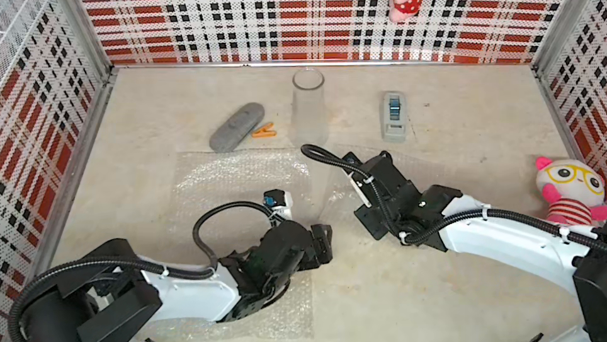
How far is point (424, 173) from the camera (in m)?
1.013
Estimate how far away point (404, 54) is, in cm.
128.2
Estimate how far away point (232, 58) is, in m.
1.286
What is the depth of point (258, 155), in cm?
103.3
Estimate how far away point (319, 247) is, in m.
0.800
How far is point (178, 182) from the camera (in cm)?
100.8
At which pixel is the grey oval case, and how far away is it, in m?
(233, 131), 1.061 m
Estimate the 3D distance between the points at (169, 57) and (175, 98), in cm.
14.3
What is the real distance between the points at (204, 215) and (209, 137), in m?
0.320
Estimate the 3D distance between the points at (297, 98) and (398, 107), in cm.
25.8
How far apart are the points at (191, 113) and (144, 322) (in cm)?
71.6
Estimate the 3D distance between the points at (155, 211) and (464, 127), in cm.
73.2
